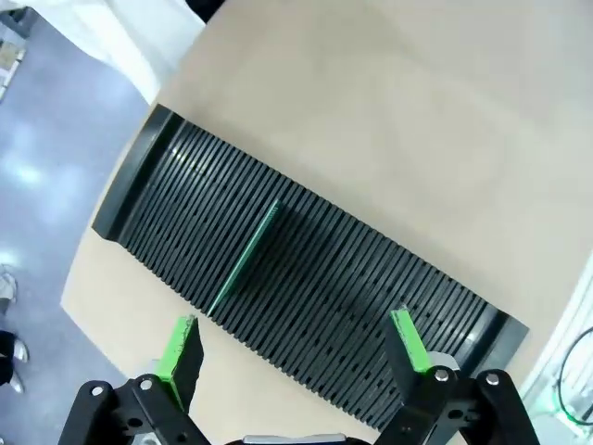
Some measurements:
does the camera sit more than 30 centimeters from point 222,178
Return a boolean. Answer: true
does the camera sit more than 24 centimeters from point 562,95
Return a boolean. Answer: true
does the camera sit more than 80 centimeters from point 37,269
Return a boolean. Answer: true
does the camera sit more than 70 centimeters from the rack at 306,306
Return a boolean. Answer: false
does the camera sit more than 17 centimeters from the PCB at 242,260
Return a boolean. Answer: true
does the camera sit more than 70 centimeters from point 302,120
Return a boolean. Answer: false
